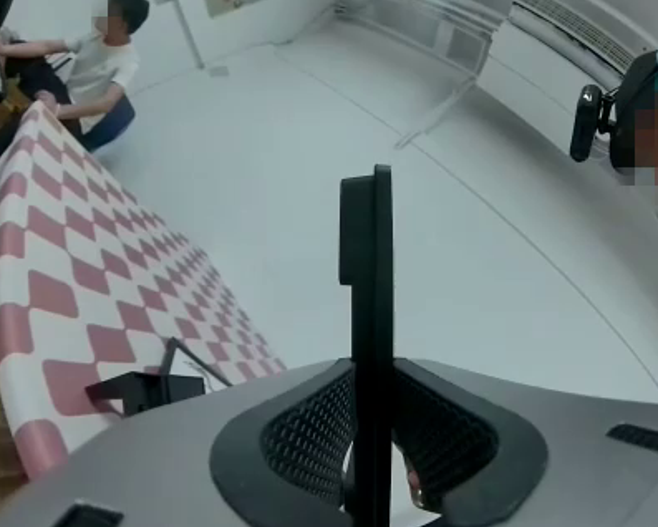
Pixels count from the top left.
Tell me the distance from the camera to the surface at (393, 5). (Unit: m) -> 1.51 metres
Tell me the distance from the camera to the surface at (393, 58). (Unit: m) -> 1.70 metres
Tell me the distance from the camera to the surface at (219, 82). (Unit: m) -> 1.79 metres
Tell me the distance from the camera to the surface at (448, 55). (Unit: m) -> 1.54 metres
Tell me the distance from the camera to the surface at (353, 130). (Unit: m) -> 1.47 metres
